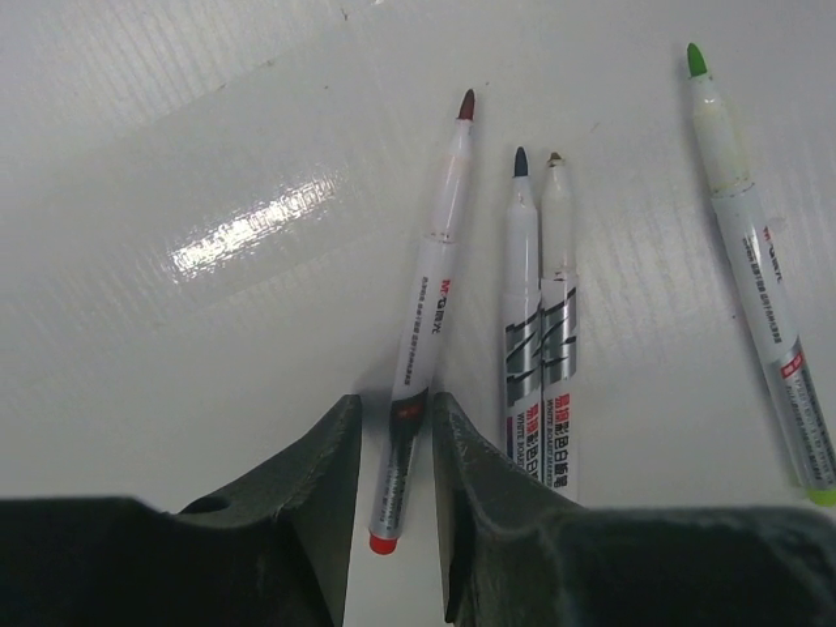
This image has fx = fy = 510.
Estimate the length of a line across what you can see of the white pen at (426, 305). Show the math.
Actual span ≈ 13.6 cm
Edge pixels: (382, 554), (465, 95)
Span in pixels = √((465 - 382)² + (554 - 95)²) = 466 px
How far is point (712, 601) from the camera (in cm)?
3.1
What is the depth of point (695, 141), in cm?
12.4
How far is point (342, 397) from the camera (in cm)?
13.8
